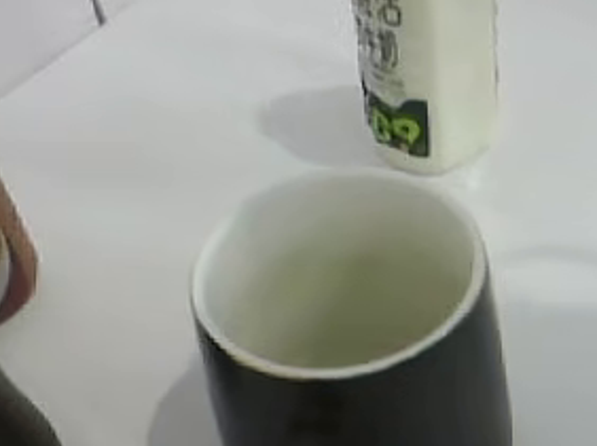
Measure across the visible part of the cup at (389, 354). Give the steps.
Physical span ~ 8.0 cm
Edge pixels: (213, 399), (496, 328)
Span in the image = sqrt((496 - 213)**2 + (399 - 328)**2) = 292 px
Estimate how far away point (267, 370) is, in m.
0.263
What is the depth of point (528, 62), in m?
0.470
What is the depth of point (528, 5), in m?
0.499
